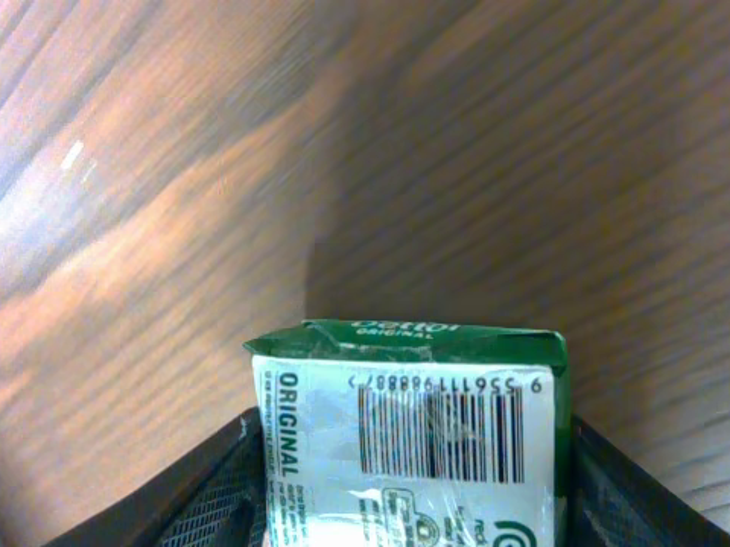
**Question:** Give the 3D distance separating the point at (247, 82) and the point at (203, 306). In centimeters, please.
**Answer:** Around 5.3 cm.

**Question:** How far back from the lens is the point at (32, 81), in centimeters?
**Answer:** About 13.2 cm.

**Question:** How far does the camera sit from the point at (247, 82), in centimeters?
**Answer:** Approximately 10.7 cm.

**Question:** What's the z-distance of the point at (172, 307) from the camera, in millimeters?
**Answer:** Around 128 mm.

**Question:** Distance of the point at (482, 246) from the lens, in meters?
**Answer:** Estimated at 0.093 m.

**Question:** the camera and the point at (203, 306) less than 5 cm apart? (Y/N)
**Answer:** N

